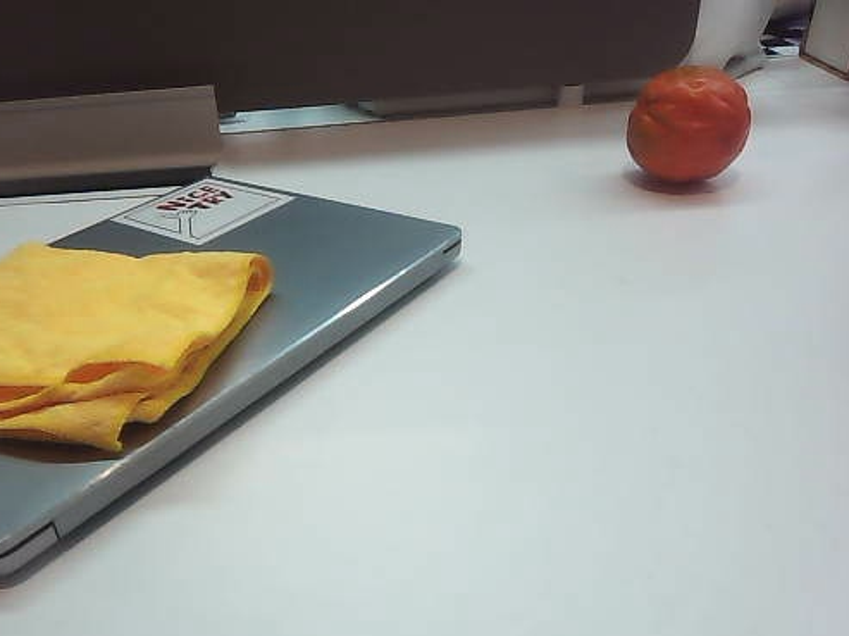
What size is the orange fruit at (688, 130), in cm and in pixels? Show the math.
True size ≈ 7.4 cm
Endpoints: (688, 66), (688, 180)
Apparent size = 180 - 66 = 114 px
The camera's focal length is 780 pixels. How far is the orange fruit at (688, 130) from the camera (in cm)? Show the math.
Distance from the camera = focal length · true size / apparent size = 780 · 7.4 / 114 = 50.6 cm
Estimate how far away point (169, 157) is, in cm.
71.5
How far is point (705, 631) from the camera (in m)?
0.251
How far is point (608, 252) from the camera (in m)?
0.480
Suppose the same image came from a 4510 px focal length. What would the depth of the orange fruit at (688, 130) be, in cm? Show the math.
Distance from the camera = focal length · true size / apparent size = 4510 · 7.4 / 114 = 292.8 cm
